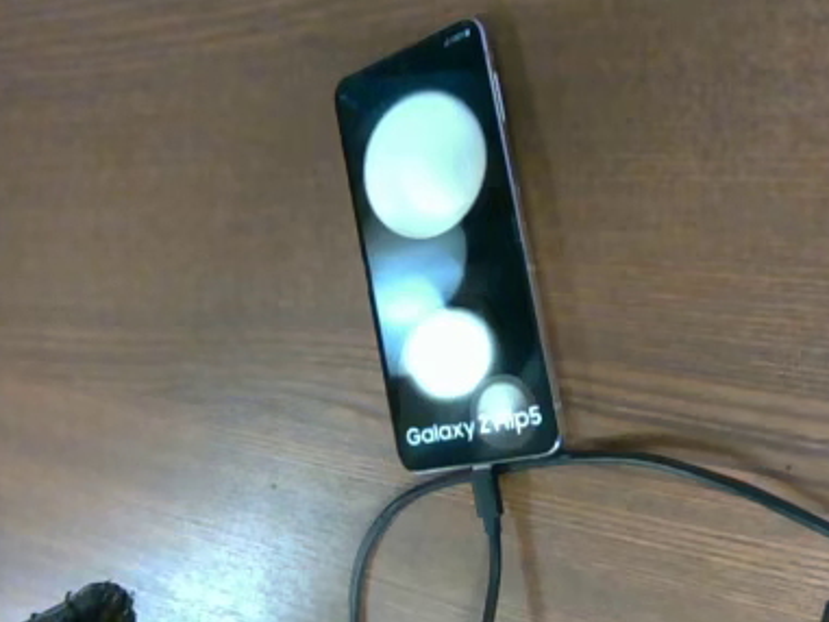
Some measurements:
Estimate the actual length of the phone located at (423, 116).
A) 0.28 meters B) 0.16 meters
B
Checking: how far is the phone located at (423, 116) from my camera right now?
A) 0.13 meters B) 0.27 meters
B
